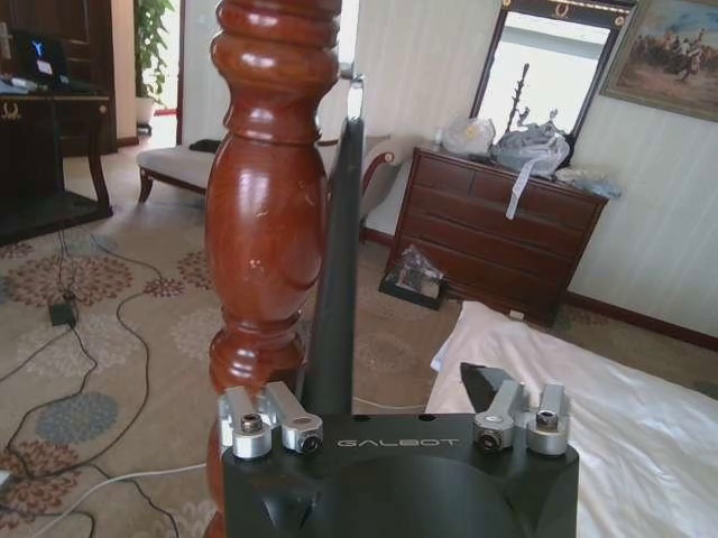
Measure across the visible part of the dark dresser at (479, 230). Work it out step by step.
True span ~ 114.7 cm
Edge pixels: (402, 205), (578, 262)
Span in pixels = sqrt((578 - 402)**2 + (262 - 205)**2) = 185 px
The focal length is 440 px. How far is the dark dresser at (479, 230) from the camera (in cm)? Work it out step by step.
Distance = focal length * true span / span in pixels = 440 * 114.7 / 185 = 272.8 cm
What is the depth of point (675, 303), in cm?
304.3
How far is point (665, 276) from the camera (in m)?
3.006
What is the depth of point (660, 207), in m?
2.874
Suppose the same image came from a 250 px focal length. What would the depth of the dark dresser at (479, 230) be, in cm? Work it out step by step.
Distance = focal length * true span / span in pixels = 250 * 114.7 / 185 = 155.0 cm
